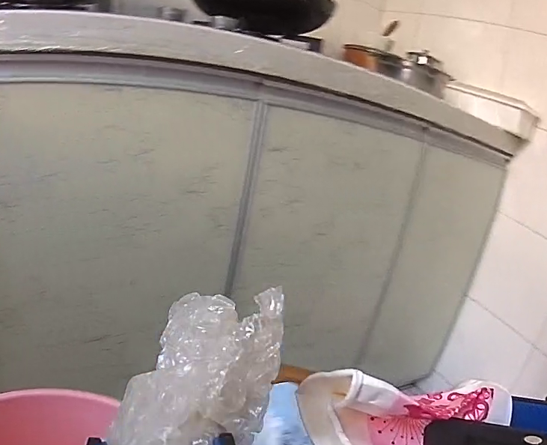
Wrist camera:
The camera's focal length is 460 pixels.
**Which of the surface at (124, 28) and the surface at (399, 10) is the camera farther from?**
surface at (399, 10)

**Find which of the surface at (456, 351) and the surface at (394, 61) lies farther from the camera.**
surface at (456, 351)

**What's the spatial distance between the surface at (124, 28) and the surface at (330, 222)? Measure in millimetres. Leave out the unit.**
480

